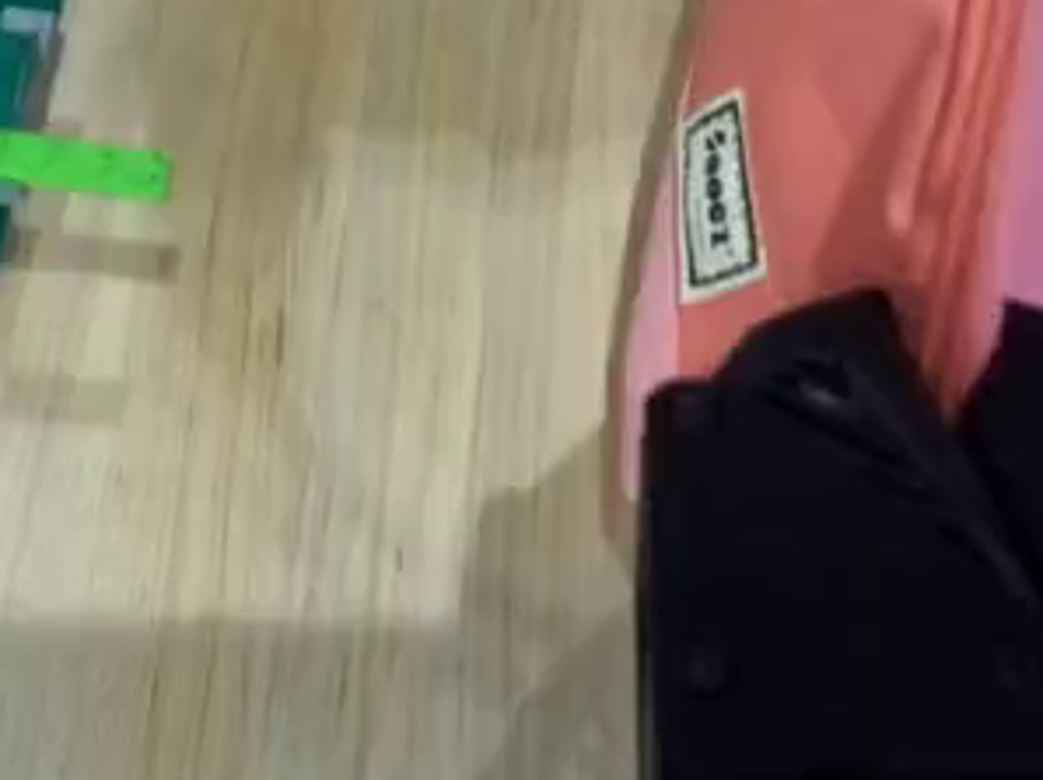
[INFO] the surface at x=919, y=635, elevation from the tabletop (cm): 15
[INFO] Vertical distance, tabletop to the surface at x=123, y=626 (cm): 0
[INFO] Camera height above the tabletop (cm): 25
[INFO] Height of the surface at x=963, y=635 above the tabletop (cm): 15
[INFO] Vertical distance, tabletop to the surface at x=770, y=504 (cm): 14
